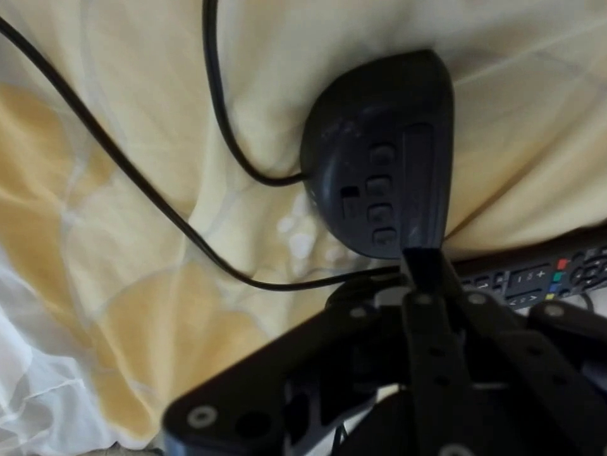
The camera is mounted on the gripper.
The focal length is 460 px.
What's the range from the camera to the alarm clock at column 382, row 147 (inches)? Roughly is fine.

Around 8 in.

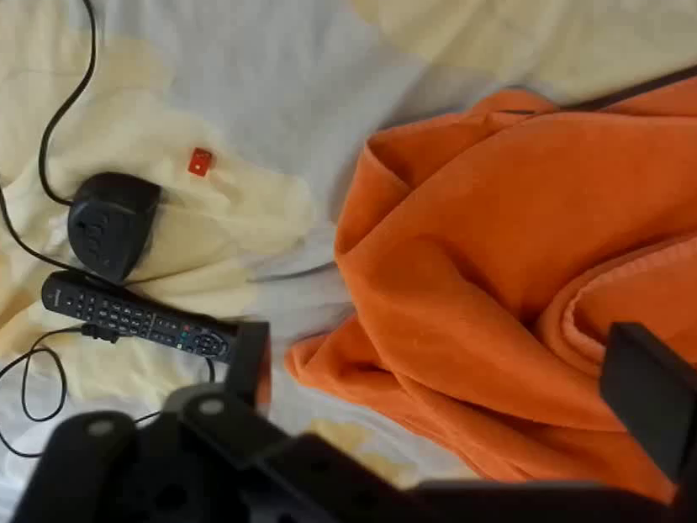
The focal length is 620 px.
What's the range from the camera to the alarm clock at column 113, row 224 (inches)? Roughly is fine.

Around 20 in.

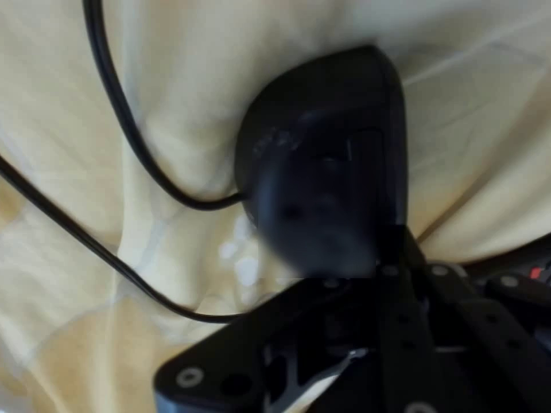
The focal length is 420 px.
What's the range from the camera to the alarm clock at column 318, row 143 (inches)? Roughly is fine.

Around 6 in.

